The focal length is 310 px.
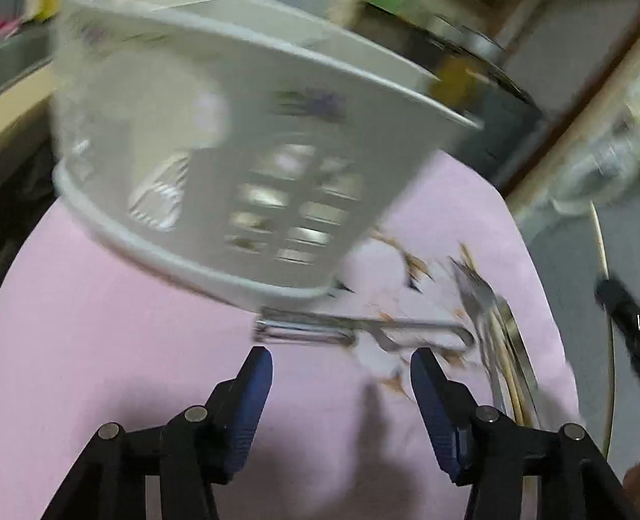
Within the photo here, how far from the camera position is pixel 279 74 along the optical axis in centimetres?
6.3

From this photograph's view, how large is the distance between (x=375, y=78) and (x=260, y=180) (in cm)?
4.5

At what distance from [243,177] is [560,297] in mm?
940

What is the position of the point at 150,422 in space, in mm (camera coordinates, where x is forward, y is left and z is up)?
(103, 72, -66)

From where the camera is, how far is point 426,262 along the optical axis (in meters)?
0.235

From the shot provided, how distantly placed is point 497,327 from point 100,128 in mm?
286

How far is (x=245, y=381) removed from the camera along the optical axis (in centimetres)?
9.0

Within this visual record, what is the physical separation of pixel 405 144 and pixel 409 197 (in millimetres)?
218

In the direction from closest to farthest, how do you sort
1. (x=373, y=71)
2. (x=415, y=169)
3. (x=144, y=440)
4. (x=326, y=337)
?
(x=144, y=440)
(x=415, y=169)
(x=373, y=71)
(x=326, y=337)

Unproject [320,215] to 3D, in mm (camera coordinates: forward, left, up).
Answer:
(103, 0, 15)

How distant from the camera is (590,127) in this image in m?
0.561

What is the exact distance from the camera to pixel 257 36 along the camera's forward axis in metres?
0.057

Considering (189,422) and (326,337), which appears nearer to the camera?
(189,422)

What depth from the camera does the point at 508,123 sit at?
952 mm

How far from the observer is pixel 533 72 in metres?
1.016

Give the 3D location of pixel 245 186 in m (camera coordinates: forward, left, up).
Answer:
(0.093, 0.023, 0.023)

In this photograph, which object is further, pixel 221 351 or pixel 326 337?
pixel 326 337

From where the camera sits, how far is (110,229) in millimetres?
120

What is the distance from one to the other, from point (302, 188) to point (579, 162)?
0.942 m

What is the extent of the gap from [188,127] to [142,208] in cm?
4.7

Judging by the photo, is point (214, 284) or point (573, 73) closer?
point (214, 284)

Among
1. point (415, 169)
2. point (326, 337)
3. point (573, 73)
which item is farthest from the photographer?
point (573, 73)

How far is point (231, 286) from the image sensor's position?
0.441ft
